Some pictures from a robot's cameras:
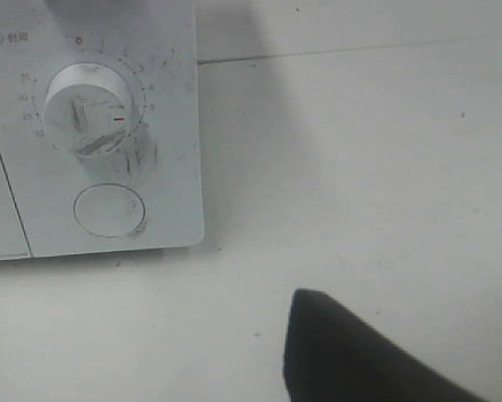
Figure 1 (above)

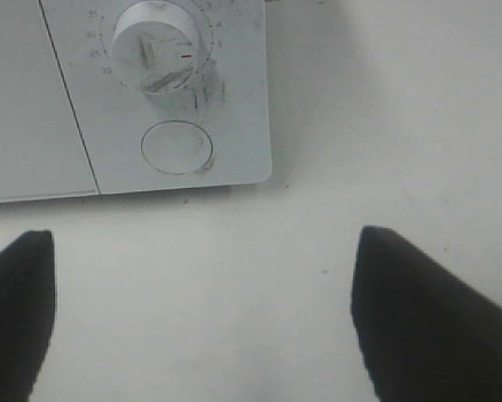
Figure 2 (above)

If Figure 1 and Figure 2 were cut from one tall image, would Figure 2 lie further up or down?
Down

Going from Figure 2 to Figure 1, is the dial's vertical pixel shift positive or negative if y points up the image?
Negative

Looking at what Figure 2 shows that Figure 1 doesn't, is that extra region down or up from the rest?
Down

